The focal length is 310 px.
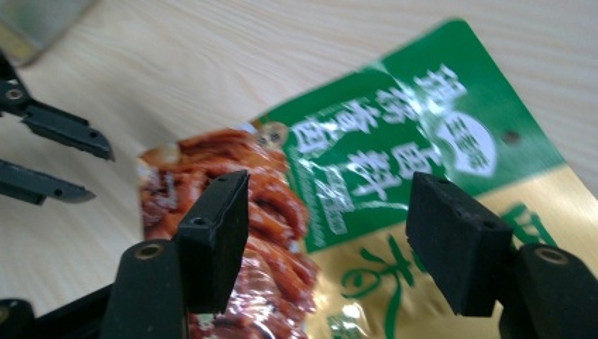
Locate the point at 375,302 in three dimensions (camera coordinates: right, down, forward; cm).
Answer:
(3.6, 6.2, 14.3)

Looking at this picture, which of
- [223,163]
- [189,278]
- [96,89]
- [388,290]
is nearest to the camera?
[189,278]

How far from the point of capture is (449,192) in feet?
0.270

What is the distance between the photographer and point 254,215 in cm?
17.0

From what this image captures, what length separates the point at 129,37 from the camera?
0.928 ft

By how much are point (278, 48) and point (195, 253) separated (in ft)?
0.651

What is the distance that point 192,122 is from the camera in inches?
8.79

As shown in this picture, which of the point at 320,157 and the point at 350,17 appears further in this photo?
the point at 350,17

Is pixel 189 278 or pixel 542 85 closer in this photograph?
pixel 189 278

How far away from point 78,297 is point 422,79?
248 mm

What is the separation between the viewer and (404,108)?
0.179 meters

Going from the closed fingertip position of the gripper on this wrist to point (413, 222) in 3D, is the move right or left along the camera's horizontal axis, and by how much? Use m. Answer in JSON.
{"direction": "right", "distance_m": 0.027}

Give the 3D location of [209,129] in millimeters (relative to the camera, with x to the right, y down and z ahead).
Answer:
(-63, -29, 217)

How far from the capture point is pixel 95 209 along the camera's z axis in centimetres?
21.2

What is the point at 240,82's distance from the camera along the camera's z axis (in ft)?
0.749

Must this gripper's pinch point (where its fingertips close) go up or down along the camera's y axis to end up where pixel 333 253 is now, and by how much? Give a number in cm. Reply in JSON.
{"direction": "down", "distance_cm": 3.5}

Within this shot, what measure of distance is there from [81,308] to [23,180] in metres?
0.114

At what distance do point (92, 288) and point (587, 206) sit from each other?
0.881 feet

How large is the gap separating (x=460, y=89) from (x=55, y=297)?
276 mm

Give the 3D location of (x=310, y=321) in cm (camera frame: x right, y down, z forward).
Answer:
(0.6, 7.2, 14.6)

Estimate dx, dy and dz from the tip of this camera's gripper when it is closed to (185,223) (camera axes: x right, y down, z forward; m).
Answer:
(-0.035, 0.006, -0.043)

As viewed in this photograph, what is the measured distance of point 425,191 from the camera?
0.291 feet

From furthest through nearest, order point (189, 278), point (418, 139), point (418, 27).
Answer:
1. point (418, 27)
2. point (418, 139)
3. point (189, 278)

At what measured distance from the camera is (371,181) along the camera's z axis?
163mm

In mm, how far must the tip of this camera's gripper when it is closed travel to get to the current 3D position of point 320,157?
65

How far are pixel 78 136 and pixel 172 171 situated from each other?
5.7 cm

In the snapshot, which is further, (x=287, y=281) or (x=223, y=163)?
(x=223, y=163)
